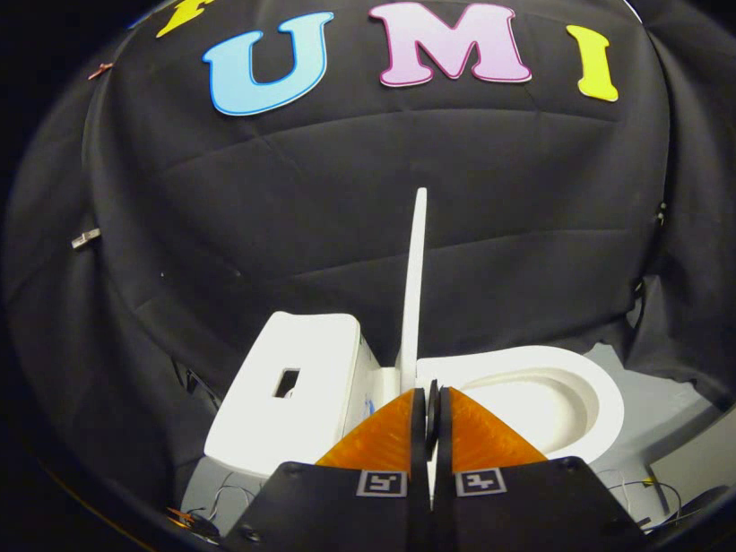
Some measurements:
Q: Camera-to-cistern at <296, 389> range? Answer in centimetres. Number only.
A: 38.5
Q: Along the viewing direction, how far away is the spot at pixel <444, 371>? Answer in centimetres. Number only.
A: 55.2
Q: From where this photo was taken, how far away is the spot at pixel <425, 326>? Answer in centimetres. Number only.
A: 82.7
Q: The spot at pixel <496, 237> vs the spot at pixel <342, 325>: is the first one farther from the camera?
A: Yes.
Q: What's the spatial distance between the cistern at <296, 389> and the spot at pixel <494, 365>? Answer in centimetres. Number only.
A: 39.1
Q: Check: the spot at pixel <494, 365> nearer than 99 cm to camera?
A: Yes.
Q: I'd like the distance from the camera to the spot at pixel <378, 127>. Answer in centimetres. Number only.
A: 56.6
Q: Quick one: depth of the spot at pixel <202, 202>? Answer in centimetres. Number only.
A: 64.2
